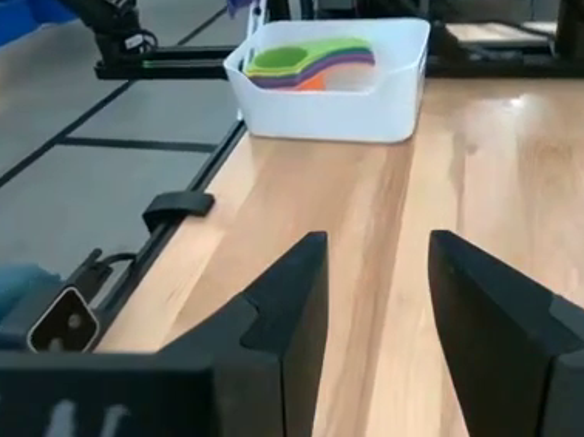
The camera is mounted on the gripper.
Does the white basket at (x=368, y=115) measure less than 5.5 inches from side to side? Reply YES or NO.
NO
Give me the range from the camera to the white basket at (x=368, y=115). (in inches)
18.5 inches from the camera.
